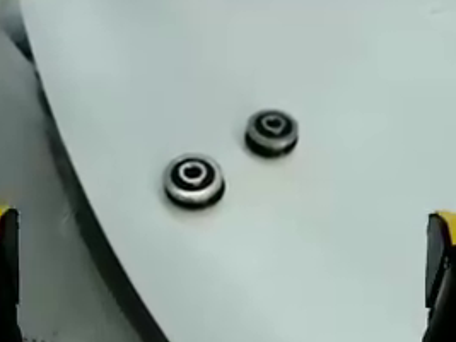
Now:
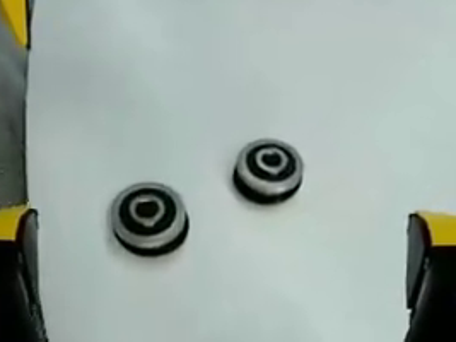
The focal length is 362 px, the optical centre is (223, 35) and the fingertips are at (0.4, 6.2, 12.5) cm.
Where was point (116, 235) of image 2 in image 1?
[169, 195]
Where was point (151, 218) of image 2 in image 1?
[197, 178]
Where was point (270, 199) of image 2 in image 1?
[277, 152]
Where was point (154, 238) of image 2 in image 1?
[201, 193]
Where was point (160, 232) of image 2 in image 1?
[205, 188]
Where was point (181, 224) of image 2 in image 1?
[220, 181]
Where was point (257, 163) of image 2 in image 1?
[263, 126]
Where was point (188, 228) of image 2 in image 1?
[225, 183]
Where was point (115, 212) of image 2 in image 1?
[166, 177]
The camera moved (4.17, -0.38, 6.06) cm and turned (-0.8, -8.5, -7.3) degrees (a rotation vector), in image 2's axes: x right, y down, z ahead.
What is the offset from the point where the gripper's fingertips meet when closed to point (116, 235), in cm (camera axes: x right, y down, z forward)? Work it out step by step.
Match in image 1: (169, 195)
Lens distortion: too large to triangulate
Estimated depth ≈ 16.5 cm
Right of the camera ≈ -5.6 cm
Down from the camera ≈ 10.6 cm
Offset = (right, down, depth) - fingertips = (-5.6, 10.6, 16.5) - (0.4, 6.2, 12.5) = (-6.0, 4.4, 4.0) cm
Would closing now pinch that exact spot? no
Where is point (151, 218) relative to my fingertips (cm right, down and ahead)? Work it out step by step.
Match in image 1: (197, 178)
Lens distortion: noticeable, but triangulation still works here
With the camera's turn undone = (197, 178) rotated by (0.8, 8.5, 7.3) degrees = (233, 171)
Shift in x = 233 - 151 = 82 px
Pixels from centre = 233 - 223 = 10 px
Depth = (focal length * move right - pixels from centre * move ahead) / shift = (362 * 4.17 - 10 * 6.06) / 82 = (1509.54 - 60.6) / 82 = 1448.94 / 82 = 17.7 cm
Right of the camera ≈ -4.0 cm
Down from the camera ≈ 9.9 cm
Offset = (right, down, depth) - fingertips = (-4.0, 9.9, 17.7) - (0.4, 6.2, 12.5) = (-4.4, 3.7, 5.2) cm
Would closing now pinch that exact spot? no
